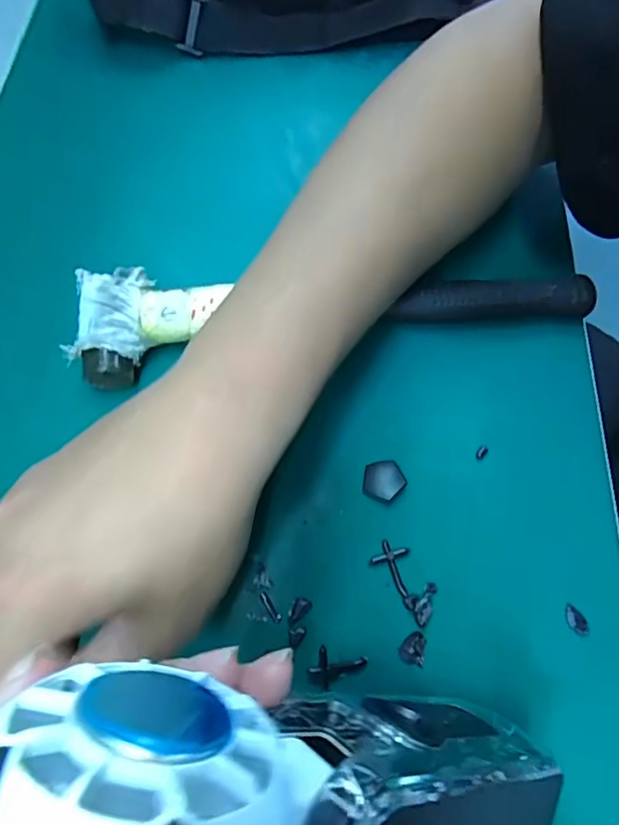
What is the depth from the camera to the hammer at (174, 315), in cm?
24.8
